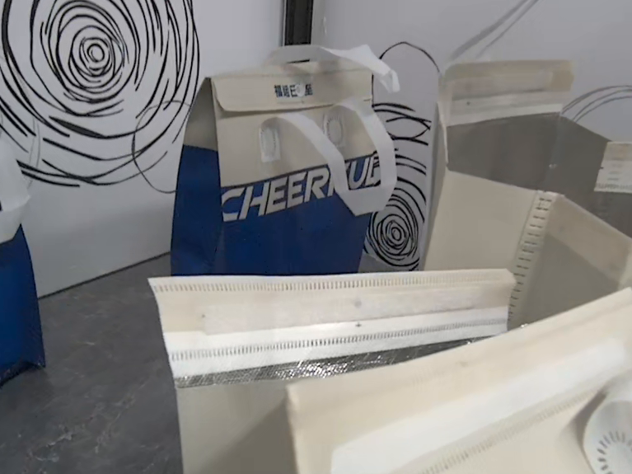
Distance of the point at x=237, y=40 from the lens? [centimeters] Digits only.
84.8

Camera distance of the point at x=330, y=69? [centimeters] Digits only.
57.6

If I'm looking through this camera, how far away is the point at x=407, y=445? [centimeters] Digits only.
11.1

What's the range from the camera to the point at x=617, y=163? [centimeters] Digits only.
38.4

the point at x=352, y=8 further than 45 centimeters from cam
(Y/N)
Y

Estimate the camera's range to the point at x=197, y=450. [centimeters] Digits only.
11.0

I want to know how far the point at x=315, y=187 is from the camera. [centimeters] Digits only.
57.9

